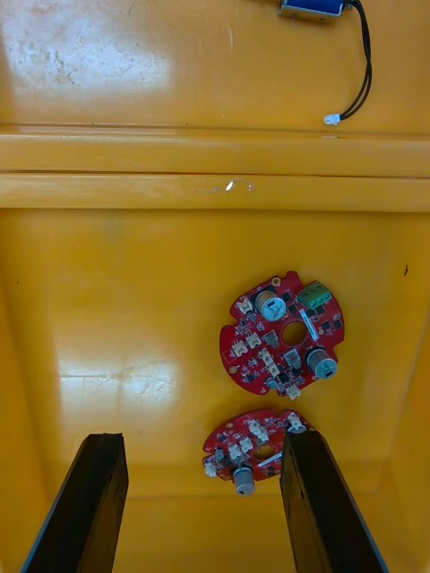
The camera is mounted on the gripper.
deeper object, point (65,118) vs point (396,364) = Point (396,364)
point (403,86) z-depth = 0.199 m
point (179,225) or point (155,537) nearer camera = Point (179,225)
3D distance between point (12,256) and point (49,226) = 0.033 m
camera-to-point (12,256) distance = 0.227 m
